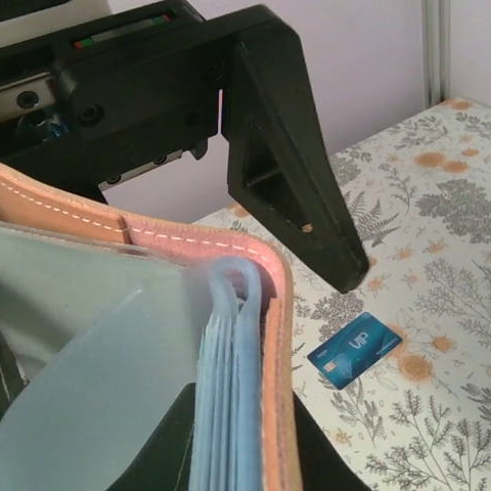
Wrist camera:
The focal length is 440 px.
For my lab report, what is the width of the blue card at pixel (366, 340) in millimetres? Digits only. -> 49
real length of the blue card at pixel (366, 340) in millimetres? Digits only. -> 83
Please report the distance between the lens and the blue card at pixel (366, 340). (in millimetres) Digits only. -> 457
